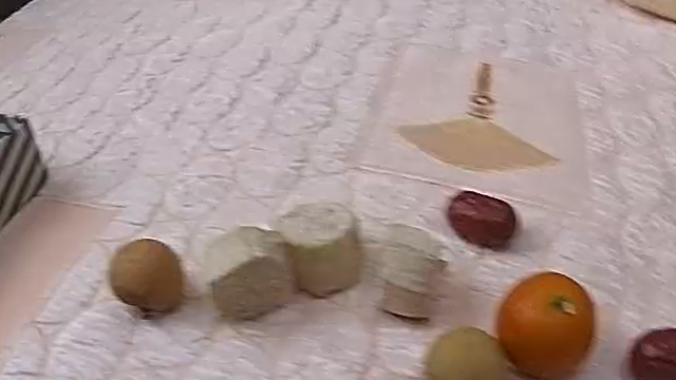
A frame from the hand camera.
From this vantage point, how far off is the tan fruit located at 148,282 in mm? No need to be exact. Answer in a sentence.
The tan fruit located at 148,282 has a depth from the camera of 223 millimeters.
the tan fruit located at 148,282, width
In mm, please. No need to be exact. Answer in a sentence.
To grasp the tan fruit located at 148,282, the gripper must open about 27 millimeters.
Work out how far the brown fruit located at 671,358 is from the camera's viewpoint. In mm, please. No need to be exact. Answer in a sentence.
Relative to the camera, the brown fruit located at 671,358 sits at a depth of 183 millimeters.
